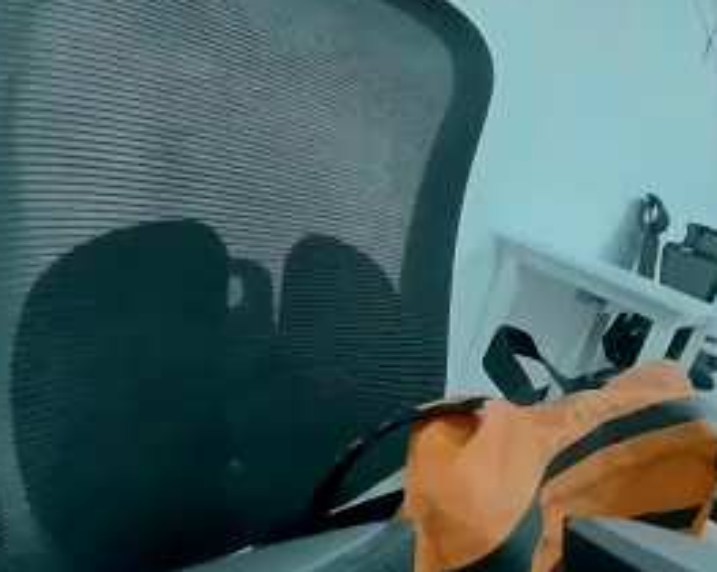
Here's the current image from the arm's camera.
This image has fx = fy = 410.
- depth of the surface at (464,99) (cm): 44.8
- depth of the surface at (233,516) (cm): 32.1
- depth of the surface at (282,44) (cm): 31.0
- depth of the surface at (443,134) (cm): 43.9
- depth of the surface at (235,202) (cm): 29.8
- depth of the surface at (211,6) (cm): 27.1
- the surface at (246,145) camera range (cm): 30.1
